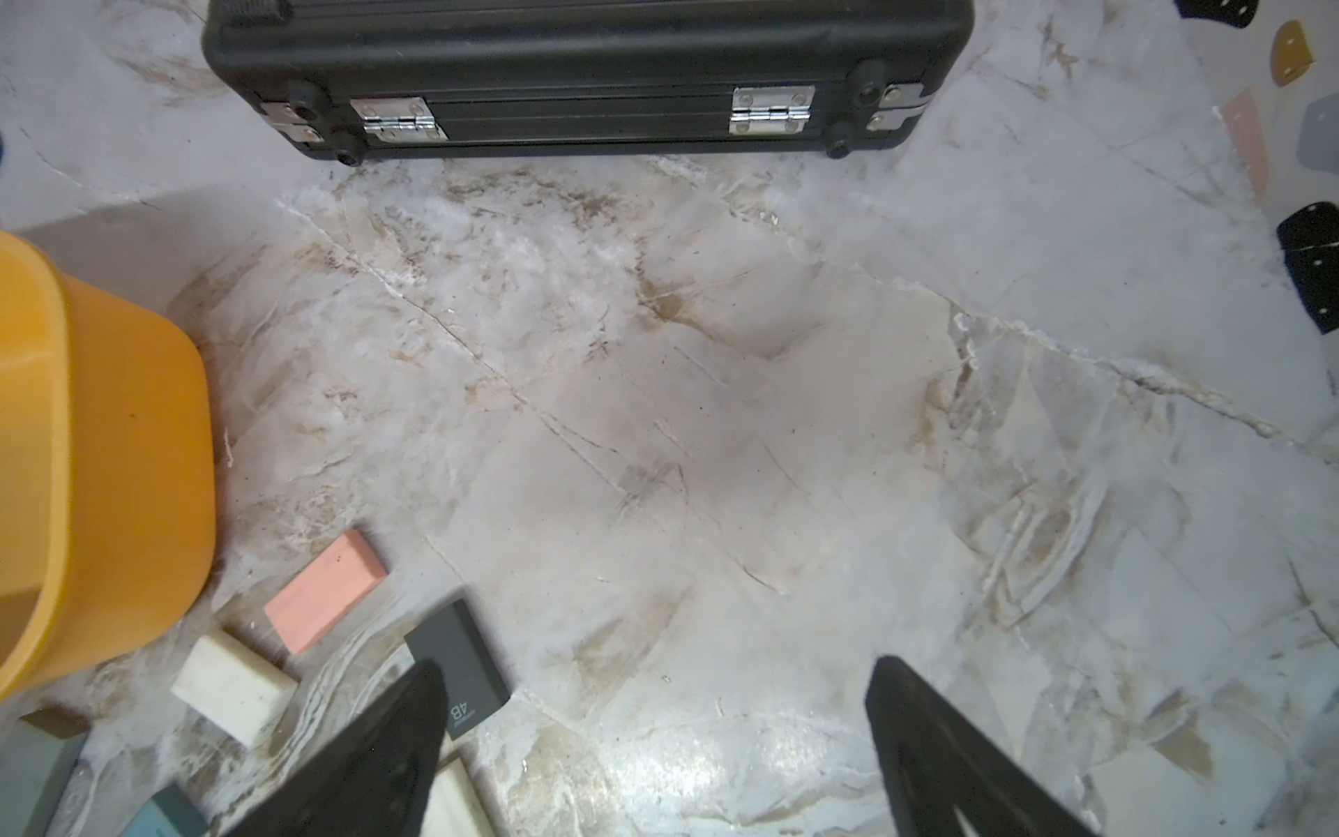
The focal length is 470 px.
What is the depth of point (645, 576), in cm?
20.3
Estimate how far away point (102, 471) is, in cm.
17.2
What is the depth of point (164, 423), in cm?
19.8
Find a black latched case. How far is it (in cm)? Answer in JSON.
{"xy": [579, 64], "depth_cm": 18.0}
